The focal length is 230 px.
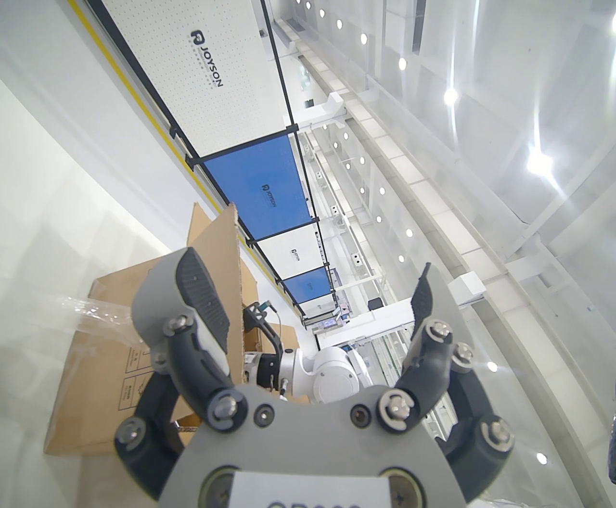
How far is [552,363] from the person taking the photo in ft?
17.825

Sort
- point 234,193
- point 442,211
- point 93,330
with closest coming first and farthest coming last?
1. point 93,330
2. point 234,193
3. point 442,211

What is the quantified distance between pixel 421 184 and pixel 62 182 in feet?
29.785

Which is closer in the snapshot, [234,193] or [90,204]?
[90,204]

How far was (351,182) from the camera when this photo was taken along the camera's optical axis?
10059 millimetres

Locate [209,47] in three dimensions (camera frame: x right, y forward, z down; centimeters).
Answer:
(-80.9, 166.7, -158.3)

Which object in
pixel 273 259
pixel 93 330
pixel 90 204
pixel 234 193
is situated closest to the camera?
pixel 93 330

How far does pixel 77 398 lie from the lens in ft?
0.868

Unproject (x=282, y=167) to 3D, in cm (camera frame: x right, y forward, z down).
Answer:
(-36.7, 270.7, -102.4)

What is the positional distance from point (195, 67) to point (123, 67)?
52.0 centimetres

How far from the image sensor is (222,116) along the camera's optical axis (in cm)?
208.9

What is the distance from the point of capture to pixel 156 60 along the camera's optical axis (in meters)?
1.638

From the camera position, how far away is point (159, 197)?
166.3 cm

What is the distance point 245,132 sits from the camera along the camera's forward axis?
2.264 meters

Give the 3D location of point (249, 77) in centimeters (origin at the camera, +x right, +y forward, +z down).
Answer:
(-55.3, 190.1, -150.7)

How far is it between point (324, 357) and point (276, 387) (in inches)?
3.69

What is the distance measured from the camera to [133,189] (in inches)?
54.93

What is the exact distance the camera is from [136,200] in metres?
1.397

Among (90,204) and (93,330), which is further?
(90,204)

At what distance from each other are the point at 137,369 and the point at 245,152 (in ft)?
8.330

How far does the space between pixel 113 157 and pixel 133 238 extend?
1.286 m

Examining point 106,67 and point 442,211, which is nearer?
point 106,67

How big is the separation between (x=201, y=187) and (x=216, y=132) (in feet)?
1.992
